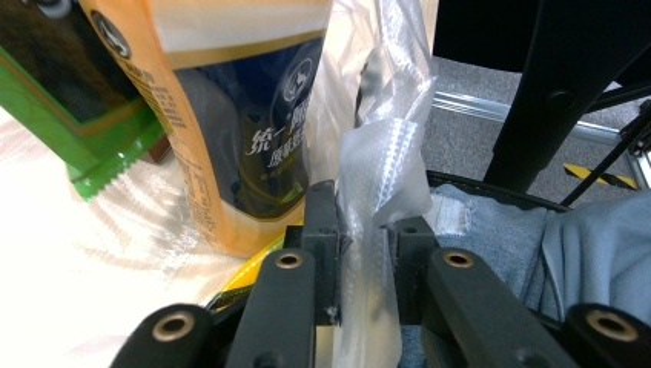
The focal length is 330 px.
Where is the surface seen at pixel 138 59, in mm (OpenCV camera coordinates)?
(-40, -27, 71)

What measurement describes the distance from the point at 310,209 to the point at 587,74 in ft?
1.07

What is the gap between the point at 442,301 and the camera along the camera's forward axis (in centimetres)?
6.3

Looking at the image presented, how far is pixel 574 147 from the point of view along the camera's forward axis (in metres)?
1.08

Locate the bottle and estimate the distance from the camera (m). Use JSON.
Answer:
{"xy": [237, 138], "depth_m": 0.096}

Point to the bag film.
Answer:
(384, 167)

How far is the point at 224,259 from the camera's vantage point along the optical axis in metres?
0.16

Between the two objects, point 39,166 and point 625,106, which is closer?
point 39,166

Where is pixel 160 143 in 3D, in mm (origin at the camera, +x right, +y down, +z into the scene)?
(-90, -22, 180)

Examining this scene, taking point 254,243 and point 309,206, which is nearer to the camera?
point 309,206

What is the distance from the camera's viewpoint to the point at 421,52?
92 mm

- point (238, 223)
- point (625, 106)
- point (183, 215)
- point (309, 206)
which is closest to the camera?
point (309, 206)

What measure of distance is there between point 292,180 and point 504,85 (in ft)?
4.21

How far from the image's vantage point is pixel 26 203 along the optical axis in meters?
0.17

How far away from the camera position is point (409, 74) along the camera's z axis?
0.09 meters

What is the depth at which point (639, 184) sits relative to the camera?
0.99 m

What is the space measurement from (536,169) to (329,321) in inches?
16.06

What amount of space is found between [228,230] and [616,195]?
1219mm

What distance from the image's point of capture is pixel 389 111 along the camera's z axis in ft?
0.29
